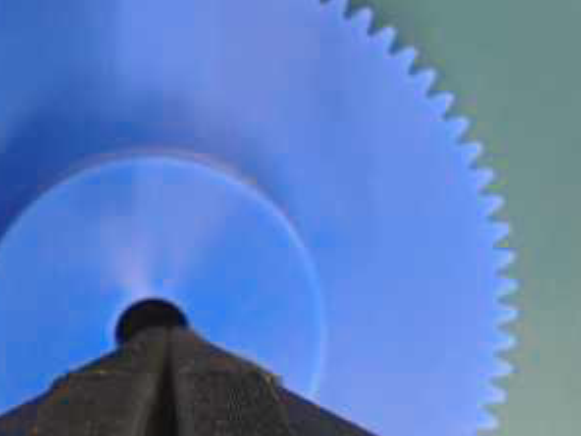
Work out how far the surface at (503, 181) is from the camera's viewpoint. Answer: 0.224 m
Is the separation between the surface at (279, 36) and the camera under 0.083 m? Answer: nope
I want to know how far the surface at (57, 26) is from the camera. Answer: 0.198 m
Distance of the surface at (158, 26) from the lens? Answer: 0.200 m
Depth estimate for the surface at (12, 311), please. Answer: 0.192 m
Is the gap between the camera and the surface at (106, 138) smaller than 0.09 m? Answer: nope
